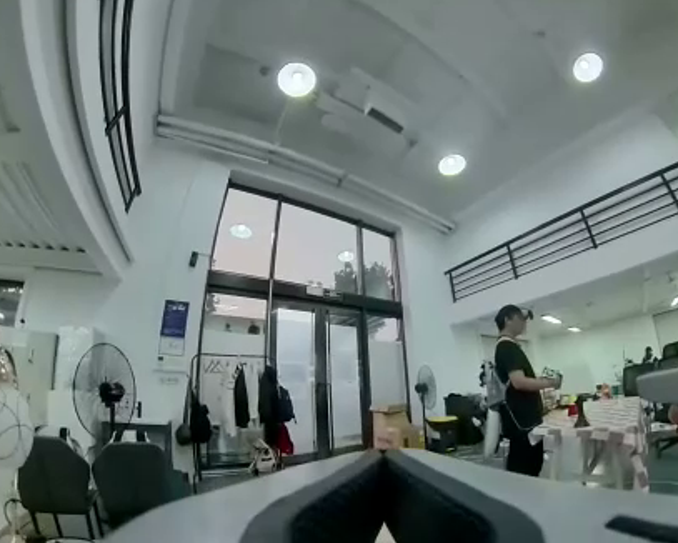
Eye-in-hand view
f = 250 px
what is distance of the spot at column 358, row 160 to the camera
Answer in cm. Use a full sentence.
The depth of the spot at column 358, row 160 is 519.9 centimeters.

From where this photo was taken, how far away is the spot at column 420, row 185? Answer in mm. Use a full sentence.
Looking through the camera, the spot at column 420, row 185 is about 5655 millimeters away.

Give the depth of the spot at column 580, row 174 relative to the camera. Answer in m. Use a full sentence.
The spot at column 580, row 174 is at a depth of 3.380 meters.

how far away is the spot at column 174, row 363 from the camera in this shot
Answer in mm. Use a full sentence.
In this image, the depth of the spot at column 174, row 363 is roughly 2617 millimeters.

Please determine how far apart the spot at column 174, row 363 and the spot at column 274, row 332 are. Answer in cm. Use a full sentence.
The distance separating the spot at column 174, row 363 and the spot at column 274, row 332 is roughly 142.6 centimeters.

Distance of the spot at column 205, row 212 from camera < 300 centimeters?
no

